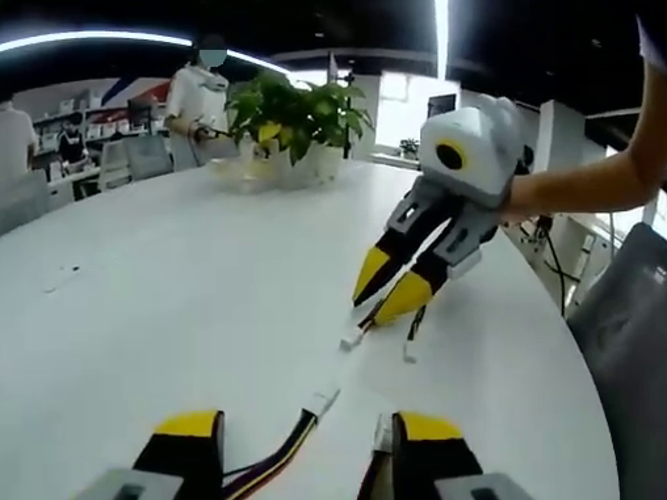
Operator: At what distance from the camera does point x=217, y=253 appear, in millimetres?
Robot: 308mm
Operator: Which is closer: the white counter seen at x=130, y=302, point x=268, y=96?
Robot: the white counter seen at x=130, y=302
Operator: Checking: how far is point x=472, y=323 from my camera right now, in millimetres?
Robot: 230mm
